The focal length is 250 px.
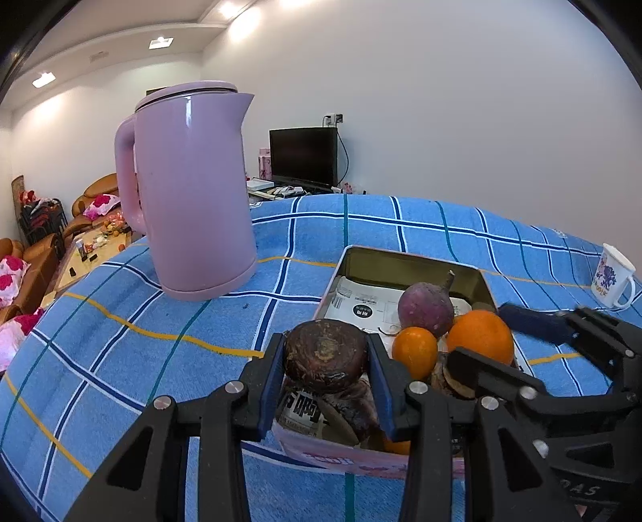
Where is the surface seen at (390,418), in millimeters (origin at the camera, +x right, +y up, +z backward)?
(22, -45, -68)

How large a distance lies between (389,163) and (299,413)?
162.3 centimetres

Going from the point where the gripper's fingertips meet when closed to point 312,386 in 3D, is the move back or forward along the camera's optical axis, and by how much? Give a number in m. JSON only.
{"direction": "back", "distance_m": 0.036}

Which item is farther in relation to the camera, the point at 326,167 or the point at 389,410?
the point at 326,167

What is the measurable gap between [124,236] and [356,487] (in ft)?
6.010

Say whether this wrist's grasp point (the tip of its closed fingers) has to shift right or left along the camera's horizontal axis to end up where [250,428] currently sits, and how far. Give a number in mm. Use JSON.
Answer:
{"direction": "left", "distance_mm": 22}

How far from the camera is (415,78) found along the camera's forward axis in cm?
104.9

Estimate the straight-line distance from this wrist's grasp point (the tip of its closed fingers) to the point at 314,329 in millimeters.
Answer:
23

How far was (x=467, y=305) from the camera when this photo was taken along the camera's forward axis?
24.0 cm

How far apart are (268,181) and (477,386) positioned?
2387 mm

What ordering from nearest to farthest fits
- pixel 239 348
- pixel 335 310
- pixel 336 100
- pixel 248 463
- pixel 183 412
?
pixel 183 412, pixel 248 463, pixel 239 348, pixel 335 310, pixel 336 100

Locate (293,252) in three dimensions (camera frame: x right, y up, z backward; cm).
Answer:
(-4.0, 3.3, -33.3)

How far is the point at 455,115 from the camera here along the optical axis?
3.322 feet

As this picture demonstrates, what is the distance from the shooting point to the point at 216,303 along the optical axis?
24.4cm

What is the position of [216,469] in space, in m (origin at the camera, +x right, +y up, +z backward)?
(-0.026, -0.047, -0.042)

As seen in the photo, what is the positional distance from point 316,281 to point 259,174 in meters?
2.599

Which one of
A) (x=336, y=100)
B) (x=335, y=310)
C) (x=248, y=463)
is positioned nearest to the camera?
(x=248, y=463)

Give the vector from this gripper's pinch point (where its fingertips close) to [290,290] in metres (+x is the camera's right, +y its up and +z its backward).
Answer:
(-0.035, 0.020, -0.133)

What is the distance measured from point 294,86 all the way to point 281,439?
2373 millimetres

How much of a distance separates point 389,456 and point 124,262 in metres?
0.370

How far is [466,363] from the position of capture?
0.098 metres

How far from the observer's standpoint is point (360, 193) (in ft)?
5.414

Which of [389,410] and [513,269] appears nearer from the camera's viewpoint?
[389,410]

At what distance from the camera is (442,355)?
0.160m

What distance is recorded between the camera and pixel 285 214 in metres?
0.358

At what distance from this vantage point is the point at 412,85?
1.086m

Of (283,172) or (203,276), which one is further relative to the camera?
(283,172)
